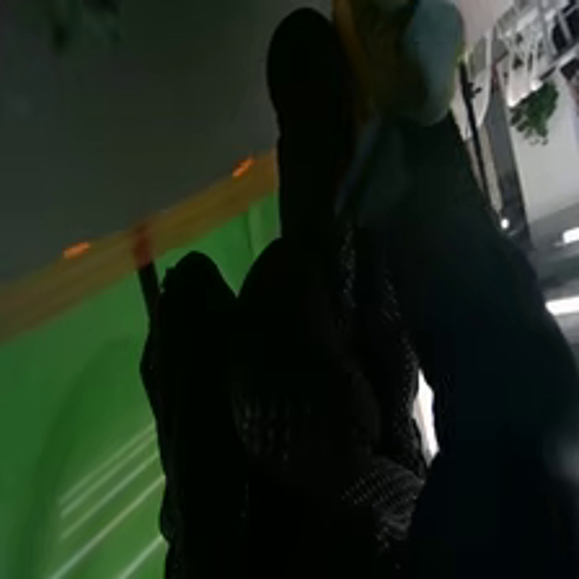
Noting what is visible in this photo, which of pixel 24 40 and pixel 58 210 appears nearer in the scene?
pixel 24 40

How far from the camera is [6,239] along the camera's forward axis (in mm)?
171

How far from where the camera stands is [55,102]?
12.0cm

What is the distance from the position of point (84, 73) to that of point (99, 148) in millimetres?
46

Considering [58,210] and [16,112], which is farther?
[58,210]

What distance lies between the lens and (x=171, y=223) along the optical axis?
1.055 ft

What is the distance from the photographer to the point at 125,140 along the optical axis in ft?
0.54

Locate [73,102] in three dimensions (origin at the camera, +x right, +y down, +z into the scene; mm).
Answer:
(-94, -45, 124)

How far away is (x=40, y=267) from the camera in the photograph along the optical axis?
22.1 cm

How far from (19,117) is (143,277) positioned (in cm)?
28.8

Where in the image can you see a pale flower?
[435,58]

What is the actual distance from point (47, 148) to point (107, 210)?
0.08 metres

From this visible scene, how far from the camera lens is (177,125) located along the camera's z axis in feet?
0.60

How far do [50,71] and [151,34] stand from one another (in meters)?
0.04

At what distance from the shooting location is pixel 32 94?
4.39 inches

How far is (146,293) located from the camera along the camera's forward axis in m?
0.39

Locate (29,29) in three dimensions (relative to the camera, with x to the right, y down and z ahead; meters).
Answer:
(-0.085, -0.047, 0.094)
